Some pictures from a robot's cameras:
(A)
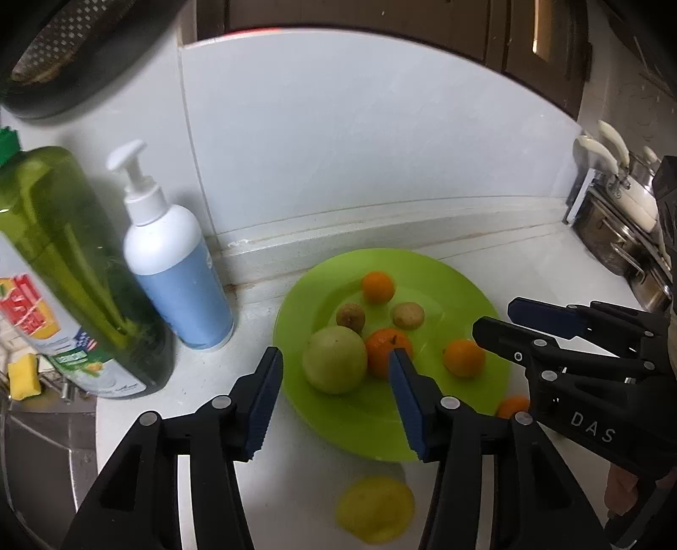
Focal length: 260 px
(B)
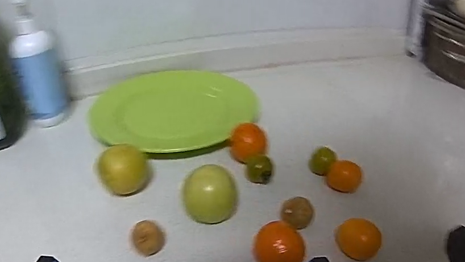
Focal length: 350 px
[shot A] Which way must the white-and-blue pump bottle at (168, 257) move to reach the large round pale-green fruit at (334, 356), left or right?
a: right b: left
a: right

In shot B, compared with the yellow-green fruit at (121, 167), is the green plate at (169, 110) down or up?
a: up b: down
a: up

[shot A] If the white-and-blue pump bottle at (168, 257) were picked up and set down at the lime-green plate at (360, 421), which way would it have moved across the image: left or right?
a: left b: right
b: right

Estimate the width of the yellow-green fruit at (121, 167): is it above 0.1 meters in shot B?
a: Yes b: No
b: No

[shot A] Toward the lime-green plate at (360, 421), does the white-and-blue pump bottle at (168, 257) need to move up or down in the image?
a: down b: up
a: down

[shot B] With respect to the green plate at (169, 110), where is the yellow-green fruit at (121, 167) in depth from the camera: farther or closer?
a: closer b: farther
a: closer

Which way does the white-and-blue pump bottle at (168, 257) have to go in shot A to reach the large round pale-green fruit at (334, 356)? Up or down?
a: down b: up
a: down

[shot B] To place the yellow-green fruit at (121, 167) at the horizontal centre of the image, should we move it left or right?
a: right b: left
a: right

